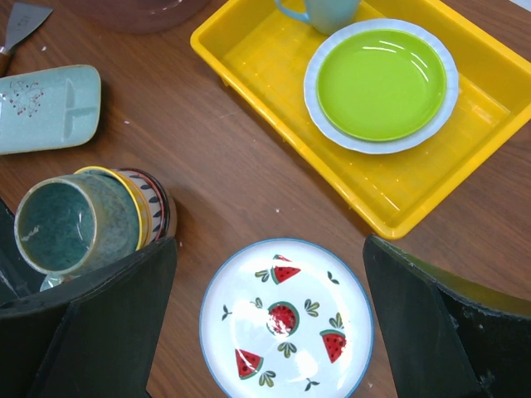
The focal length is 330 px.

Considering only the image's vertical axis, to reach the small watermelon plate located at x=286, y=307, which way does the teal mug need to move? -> Down
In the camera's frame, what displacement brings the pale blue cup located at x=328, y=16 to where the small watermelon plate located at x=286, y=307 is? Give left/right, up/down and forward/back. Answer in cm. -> Left: 5.6 cm, down: 36.9 cm, back: 2.1 cm
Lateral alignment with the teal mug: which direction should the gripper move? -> Left
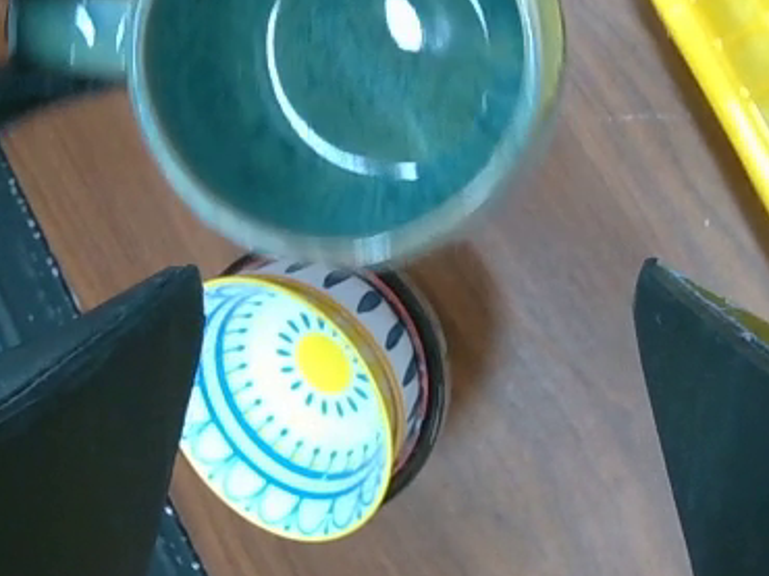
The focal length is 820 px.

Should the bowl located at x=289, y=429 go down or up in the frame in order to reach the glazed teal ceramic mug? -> Up
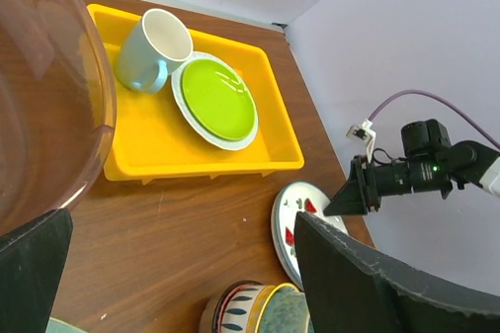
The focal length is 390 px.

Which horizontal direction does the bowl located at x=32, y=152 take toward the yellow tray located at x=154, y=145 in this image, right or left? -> Right
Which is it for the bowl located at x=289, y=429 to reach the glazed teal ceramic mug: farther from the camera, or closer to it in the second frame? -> Closer
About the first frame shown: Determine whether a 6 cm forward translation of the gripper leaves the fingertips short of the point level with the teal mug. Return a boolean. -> True
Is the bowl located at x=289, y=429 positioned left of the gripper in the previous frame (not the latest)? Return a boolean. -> True
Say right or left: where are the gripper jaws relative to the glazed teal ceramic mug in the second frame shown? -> Right
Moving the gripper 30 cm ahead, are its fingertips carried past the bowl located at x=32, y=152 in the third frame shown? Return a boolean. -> True
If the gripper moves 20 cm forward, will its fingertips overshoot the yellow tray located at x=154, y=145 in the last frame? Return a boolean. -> False
